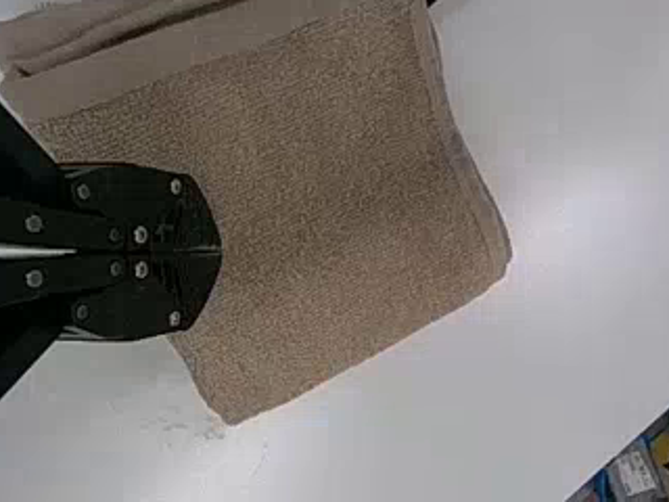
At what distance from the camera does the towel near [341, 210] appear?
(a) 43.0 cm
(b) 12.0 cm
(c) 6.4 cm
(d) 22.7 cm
(d)
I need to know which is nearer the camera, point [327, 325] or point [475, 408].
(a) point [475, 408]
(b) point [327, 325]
(b)
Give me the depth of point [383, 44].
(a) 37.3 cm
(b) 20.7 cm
(b)
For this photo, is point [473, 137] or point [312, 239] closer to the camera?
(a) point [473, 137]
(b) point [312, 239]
(b)
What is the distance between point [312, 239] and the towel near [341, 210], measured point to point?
2.1 cm
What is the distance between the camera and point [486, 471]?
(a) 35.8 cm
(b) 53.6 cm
(a)
